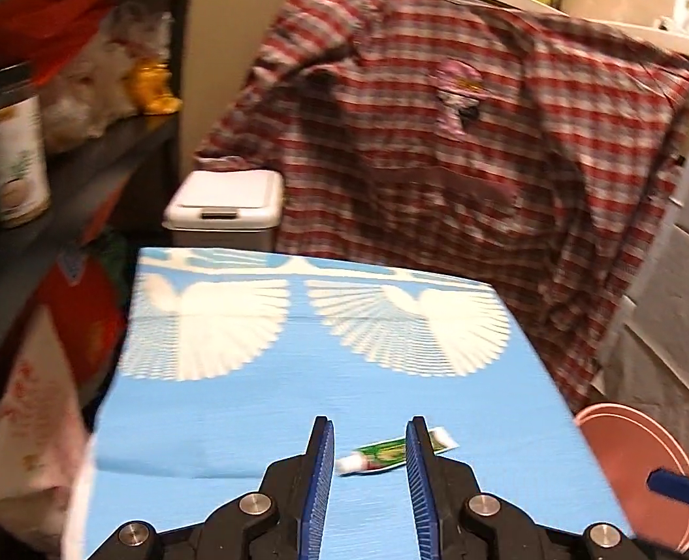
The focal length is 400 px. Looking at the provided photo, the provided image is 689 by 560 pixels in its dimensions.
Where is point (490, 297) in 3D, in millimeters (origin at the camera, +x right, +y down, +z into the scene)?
(210, 23, 556)

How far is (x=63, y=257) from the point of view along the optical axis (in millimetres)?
445

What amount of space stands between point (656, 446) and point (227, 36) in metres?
1.017

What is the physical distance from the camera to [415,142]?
739 mm

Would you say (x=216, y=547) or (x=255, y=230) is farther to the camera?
(x=255, y=230)

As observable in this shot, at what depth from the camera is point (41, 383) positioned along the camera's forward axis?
34.3cm

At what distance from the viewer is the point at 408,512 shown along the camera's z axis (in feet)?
0.906

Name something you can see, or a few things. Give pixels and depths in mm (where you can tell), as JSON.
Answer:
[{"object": "pink basin", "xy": [626, 464], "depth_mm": 461}, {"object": "white lidded bin", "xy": [228, 206], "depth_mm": 636}, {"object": "blue-clothed table", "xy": [241, 412], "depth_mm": 335}, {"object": "plaid shirt", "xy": [469, 164], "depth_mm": 697}, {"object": "green-and-white toothpaste tube", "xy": [398, 455]}]

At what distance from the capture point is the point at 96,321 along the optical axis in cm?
52.2

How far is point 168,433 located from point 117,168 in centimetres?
35.6

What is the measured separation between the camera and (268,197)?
0.684 meters

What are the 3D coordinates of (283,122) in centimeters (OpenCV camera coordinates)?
(-12.1, -30.9, 74.0)

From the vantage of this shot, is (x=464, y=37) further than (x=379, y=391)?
Yes

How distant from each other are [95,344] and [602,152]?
2.744ft

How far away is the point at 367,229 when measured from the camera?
87.8cm

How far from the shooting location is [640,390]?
0.499 meters

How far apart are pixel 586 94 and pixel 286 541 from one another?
0.696 metres
